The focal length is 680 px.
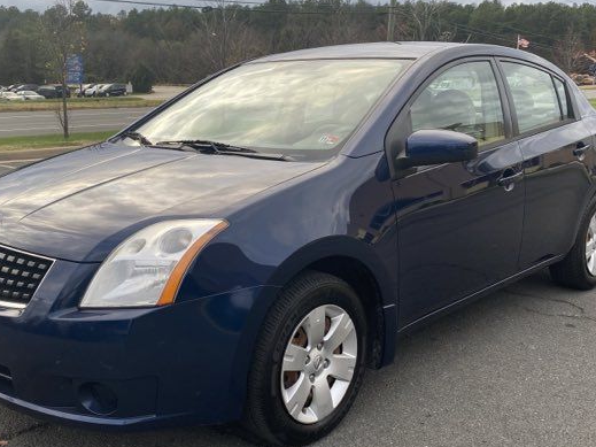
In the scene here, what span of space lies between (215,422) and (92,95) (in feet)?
201

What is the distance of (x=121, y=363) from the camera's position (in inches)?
85.9

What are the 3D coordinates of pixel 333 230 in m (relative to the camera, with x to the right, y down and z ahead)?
(0.13, 0.03, 2.62)

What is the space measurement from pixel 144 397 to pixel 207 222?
0.62 meters

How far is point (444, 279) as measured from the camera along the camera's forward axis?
10.9 ft

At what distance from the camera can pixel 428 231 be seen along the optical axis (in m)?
3.14

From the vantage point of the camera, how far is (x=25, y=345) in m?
2.21

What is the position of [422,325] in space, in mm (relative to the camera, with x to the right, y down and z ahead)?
(582, 481, 3276)

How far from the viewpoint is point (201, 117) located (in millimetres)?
3639

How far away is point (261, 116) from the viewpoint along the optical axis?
3.42 meters

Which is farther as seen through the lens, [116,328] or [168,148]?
[168,148]

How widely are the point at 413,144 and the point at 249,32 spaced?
3301 centimetres

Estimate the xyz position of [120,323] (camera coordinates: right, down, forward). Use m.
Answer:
(-0.58, 0.32, 2.17)

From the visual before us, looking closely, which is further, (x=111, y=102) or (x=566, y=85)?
(x=111, y=102)

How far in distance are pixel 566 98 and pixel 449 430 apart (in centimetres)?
264

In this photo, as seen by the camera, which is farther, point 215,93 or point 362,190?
point 215,93

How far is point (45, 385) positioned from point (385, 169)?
160cm

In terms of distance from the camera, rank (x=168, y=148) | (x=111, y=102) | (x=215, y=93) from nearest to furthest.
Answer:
(x=168, y=148), (x=215, y=93), (x=111, y=102)

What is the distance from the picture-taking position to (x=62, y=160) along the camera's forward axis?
10.8 ft

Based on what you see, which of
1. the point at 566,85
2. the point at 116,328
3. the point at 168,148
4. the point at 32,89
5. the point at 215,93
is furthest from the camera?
the point at 32,89

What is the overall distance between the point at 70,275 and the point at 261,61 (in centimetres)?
231

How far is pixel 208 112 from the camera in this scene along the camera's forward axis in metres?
3.68

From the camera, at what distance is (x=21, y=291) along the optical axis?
229 cm
